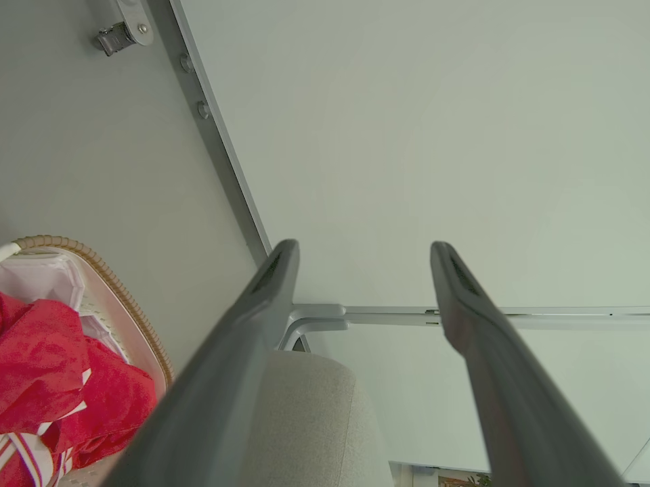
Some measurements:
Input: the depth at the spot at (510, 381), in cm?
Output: 6.1
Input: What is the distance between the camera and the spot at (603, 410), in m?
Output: 0.956
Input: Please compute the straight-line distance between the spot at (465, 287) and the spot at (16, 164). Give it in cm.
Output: 55.0
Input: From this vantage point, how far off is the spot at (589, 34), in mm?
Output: 437
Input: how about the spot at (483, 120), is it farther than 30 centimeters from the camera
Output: yes
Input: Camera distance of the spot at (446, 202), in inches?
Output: 26.5
